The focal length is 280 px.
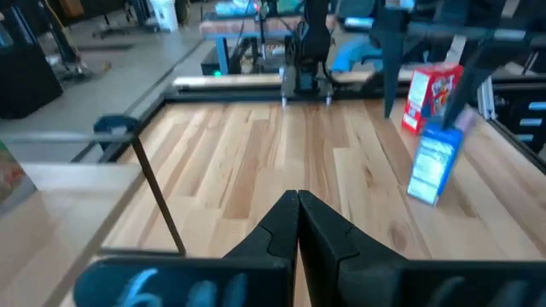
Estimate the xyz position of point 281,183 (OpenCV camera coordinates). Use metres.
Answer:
(0.011, 0.045, 0.449)

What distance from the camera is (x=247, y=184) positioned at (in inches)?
17.81

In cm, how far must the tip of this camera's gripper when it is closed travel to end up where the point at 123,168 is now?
21.4

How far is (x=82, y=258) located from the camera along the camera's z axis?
186 mm

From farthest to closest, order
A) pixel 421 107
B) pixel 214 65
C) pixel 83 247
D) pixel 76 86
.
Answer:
pixel 76 86, pixel 214 65, pixel 421 107, pixel 83 247

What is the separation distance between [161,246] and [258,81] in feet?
1.802

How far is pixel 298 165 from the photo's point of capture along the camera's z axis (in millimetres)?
484

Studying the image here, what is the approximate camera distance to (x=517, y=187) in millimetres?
407

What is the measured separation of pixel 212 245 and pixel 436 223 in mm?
298

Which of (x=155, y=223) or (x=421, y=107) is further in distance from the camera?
(x=421, y=107)

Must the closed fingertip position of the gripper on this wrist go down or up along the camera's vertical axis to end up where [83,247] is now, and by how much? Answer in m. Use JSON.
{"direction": "down", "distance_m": 0.044}

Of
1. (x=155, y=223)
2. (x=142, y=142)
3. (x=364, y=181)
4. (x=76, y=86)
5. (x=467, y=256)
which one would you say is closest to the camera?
(x=467, y=256)

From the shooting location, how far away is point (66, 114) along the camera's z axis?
284.2cm

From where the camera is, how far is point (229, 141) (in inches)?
22.09

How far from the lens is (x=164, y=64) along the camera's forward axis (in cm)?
400.7

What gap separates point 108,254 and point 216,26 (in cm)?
160.2

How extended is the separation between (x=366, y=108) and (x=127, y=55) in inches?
193.78

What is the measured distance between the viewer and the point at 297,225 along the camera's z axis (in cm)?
7.5

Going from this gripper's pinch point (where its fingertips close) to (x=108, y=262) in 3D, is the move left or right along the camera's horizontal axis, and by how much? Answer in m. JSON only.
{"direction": "left", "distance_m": 0.031}

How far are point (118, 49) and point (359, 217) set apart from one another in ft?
18.791

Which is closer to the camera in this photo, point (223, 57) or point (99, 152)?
point (99, 152)

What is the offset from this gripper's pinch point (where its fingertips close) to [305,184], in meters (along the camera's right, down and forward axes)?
(0.039, 0.027, 0.334)

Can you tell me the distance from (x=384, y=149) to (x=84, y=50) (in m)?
5.973

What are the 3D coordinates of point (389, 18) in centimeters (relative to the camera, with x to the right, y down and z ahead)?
(9.9, -12.0, 23.8)

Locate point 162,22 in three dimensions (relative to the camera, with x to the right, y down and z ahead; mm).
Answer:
(-2200, -2615, 5365)

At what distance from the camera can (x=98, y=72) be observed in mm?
3889

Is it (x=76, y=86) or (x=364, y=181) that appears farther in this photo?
(x=76, y=86)
